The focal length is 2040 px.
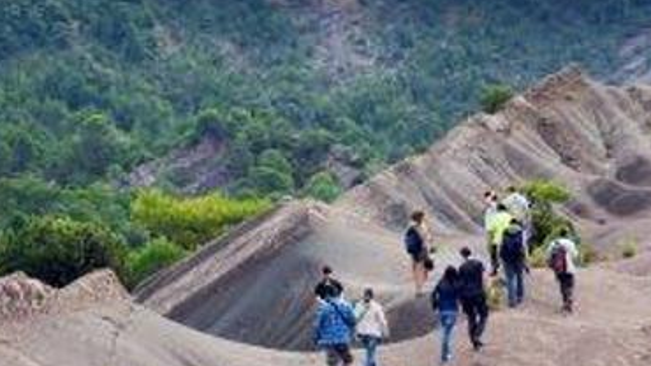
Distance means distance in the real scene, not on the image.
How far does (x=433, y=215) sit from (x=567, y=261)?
37519 mm

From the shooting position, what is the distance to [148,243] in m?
68.2

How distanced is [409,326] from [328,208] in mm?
12824

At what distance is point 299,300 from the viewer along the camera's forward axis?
43.0 meters

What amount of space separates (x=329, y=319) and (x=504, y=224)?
6.04 metres

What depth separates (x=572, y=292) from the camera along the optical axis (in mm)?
36943

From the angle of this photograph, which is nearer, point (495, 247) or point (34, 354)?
point (34, 354)

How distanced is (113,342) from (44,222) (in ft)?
59.7

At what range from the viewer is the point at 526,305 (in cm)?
3665

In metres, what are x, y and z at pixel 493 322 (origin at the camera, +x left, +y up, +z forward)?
(-2.83, -2.36, 34.25)

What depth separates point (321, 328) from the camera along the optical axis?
29.8 metres

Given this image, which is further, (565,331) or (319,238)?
(319,238)

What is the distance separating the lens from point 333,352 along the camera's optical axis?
30.5 metres

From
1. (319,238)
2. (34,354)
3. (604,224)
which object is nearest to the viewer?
(34,354)

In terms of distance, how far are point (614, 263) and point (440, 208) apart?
2304 cm

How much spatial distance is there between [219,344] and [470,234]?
30.8 meters

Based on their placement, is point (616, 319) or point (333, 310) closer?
point (333, 310)

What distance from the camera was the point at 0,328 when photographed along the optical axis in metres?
29.0

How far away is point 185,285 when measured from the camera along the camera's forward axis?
155 ft

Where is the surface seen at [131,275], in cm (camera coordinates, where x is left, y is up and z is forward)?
(497, -237, 5263)

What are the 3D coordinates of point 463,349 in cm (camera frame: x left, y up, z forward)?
(-224, -270, 3309)

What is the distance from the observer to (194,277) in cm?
4828

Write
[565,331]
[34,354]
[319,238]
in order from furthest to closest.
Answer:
[319,238], [565,331], [34,354]
